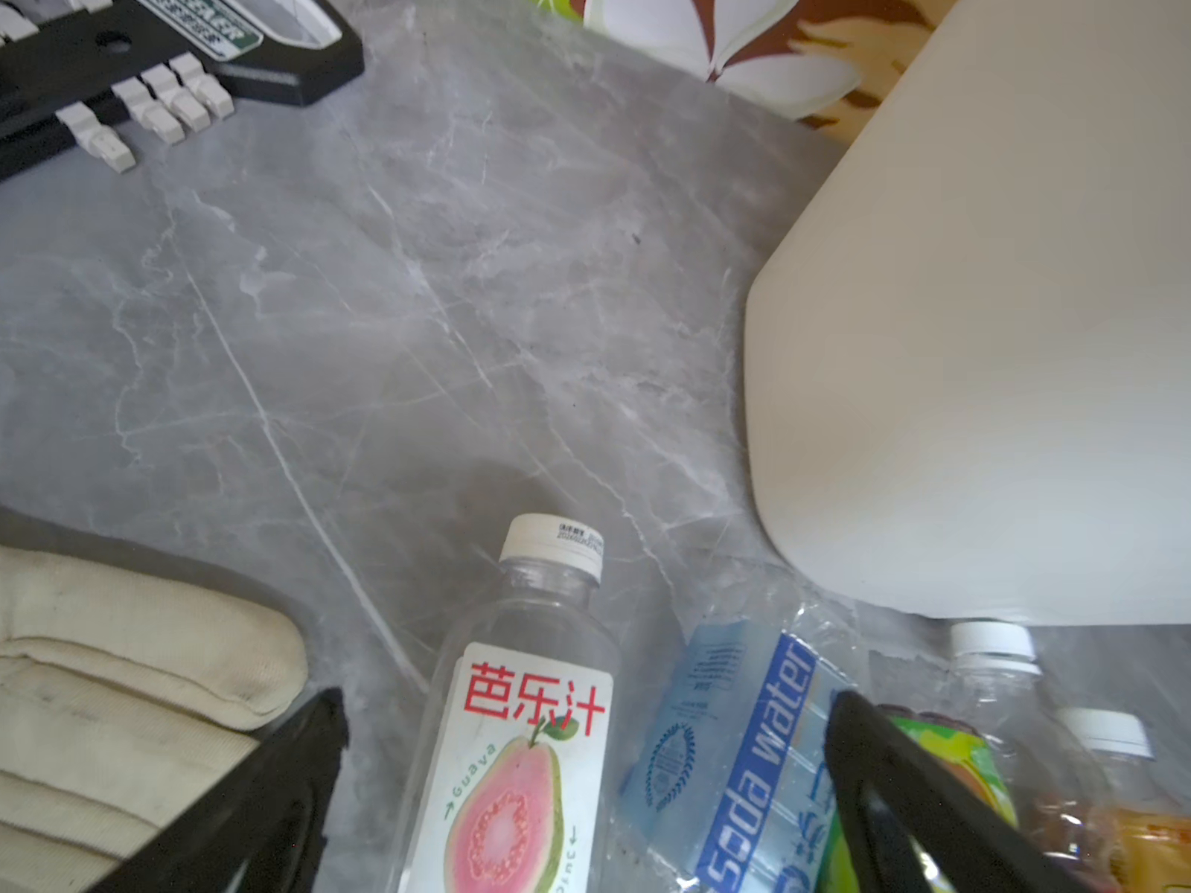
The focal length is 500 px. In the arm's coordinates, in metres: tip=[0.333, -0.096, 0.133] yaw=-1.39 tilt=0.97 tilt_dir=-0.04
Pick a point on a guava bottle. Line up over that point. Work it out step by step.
Guava bottle: at (513, 742)
Going straight down, the gripper lands at: (512, 718)
Offset right in the picture ≈ 0.001 m
Offset up in the picture ≈ -0.006 m
Picture right, in the arm's axes = (cos(yaw), sin(yaw)) = (cos(-1.39), sin(-1.39)) = (0.180, -0.984)
Picture up, in the arm's axes = (-sin(yaw), cos(yaw)) = (0.984, 0.180)
Move = offset right * picture right + offset up * picture up = 0.001 * (0.180, -0.984) + (-0.006) * (0.984, 0.180) = (-0.006, -0.002) m
New position = tip + move = (0.333, -0.096) + (-0.006, -0.002) = (0.327, -0.098) m
Length of the move = sqrt((-0.006)^2 + (-0.002)^2) = 0.006 m
Lined up to begin with (within 0.02 m)? 0.006 < 0.02, so yes
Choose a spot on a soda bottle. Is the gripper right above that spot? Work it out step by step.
Soda bottle: at (746, 757)
Going straight down, the gripper lands at: (512, 718)
Offset right in the picture ≈ 0.074 m
Offset up in the picture ≈ -0.011 m
Picture right, in the arm's axes = (cos(yaw), sin(yaw)) = (cos(-1.39), sin(-1.39)) = (0.180, -0.984)
Picture up, in the arm's axes = (-sin(yaw), cos(yaw)) = (0.984, 0.180)
Move = offset right * picture right + offset up * picture up = 0.074 * (0.180, -0.984) + (-0.011) * (0.984, 0.180) = (0.002, -0.075) m
New position = tip + move = (0.333, -0.096) + (0.002, -0.075) = (0.335, -0.171) m
Length of the move = sqrt(0.002^2 + (-0.075)^2) = 0.075 m
Lined up (within 0.02 m)? 0.075 >= 0.02, so no
